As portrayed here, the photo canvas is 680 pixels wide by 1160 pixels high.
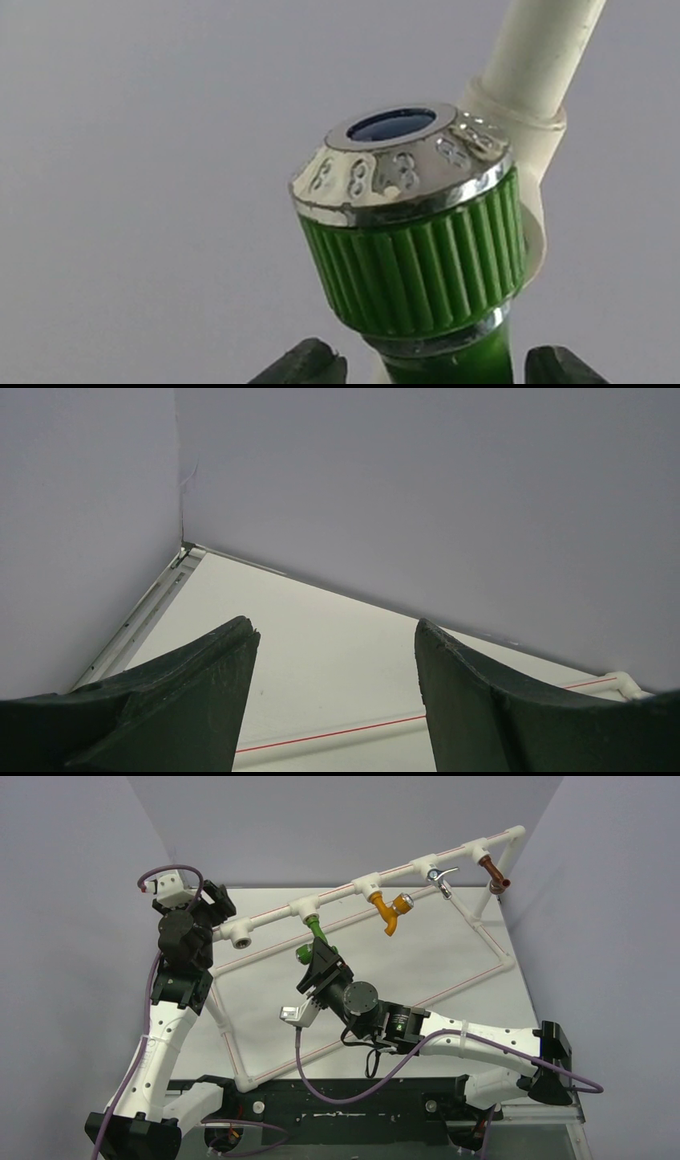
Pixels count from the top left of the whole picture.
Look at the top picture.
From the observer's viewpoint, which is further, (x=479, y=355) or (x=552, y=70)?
(x=552, y=70)

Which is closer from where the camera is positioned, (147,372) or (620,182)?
(620,182)

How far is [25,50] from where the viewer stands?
65.0 centimetres

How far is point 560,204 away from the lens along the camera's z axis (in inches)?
25.14

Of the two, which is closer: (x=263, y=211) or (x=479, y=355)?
(x=479, y=355)

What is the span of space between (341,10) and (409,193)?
1.847ft

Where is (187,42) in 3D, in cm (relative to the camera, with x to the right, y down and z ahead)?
(-12.9, -12.8, 64.7)

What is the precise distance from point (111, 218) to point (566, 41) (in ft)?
1.799

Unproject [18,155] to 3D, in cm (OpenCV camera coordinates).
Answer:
(-27.6, -2.9, 66.1)

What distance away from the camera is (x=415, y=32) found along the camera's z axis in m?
0.642

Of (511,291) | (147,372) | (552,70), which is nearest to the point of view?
(511,291)

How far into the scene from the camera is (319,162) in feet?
0.378

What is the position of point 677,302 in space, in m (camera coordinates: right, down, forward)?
(0.330, 0.107, 0.640)

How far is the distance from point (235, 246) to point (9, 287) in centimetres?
20.3

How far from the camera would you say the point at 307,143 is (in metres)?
0.654

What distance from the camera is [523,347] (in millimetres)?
651

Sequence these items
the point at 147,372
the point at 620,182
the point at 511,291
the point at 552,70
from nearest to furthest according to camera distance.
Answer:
the point at 511,291 < the point at 552,70 < the point at 620,182 < the point at 147,372

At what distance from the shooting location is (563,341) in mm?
649

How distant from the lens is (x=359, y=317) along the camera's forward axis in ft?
0.373

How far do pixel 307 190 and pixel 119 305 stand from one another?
0.605m

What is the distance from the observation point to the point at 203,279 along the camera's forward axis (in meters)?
0.671

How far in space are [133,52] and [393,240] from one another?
0.588 metres

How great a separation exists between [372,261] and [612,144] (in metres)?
0.583
